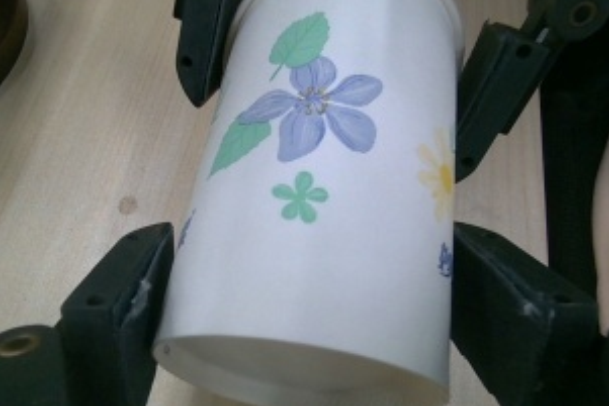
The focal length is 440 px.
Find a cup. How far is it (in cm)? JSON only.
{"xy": [304, 328], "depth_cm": 5.7}
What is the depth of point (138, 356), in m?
0.069
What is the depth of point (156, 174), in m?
0.156
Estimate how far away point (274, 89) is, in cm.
7.4
